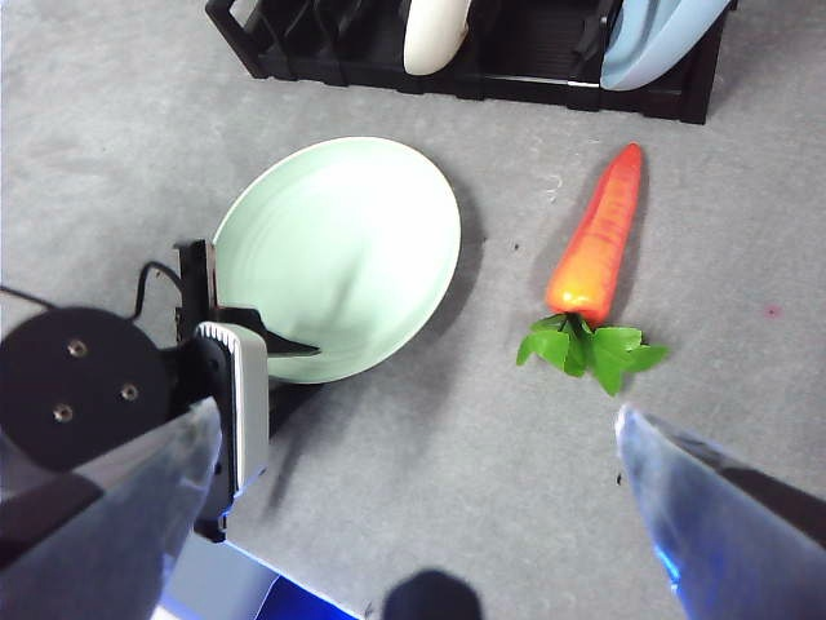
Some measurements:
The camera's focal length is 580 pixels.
Specify the displacement of the fingertips to the rack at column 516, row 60, resolved along the gripper's left-right, up-down and forward-back axes. Measure in cm.
Right 7.5 cm, up 8.8 cm, forward 38.9 cm
In the direction the gripper is pointing, how far off is the cream plate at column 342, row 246 in cm?
Approximately 32.4 cm
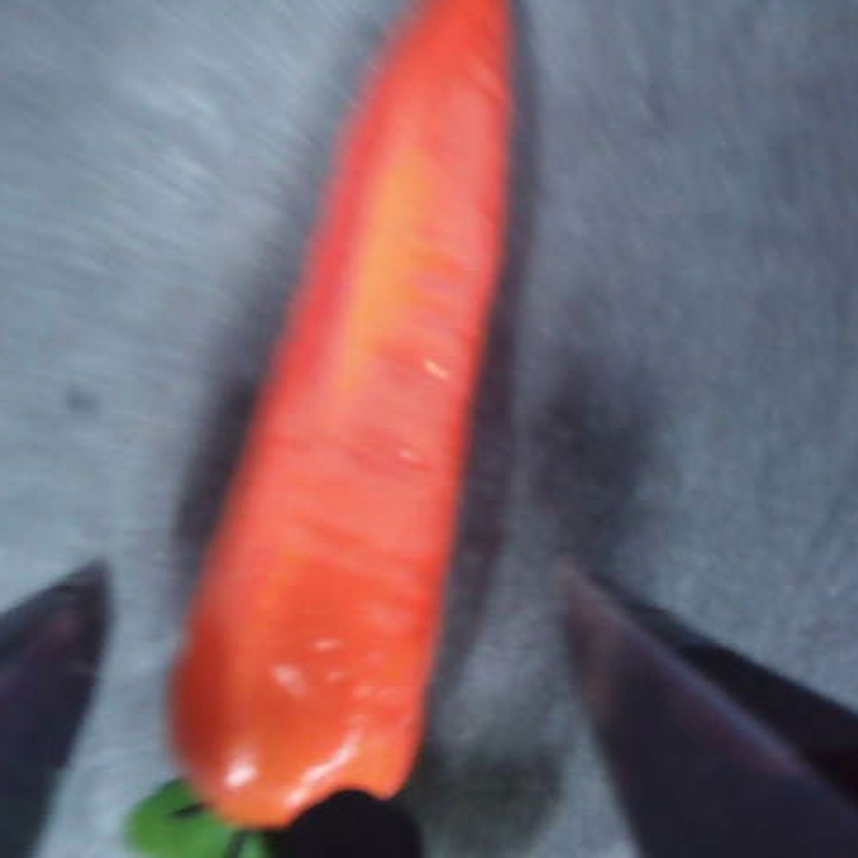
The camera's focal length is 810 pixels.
Specify the displacement of the fingertips to the carrot, resolved along the gripper's left-right, up-down and forward-back axes. Measure in cm.
Right 0.2 cm, up 2.5 cm, back 0.8 cm
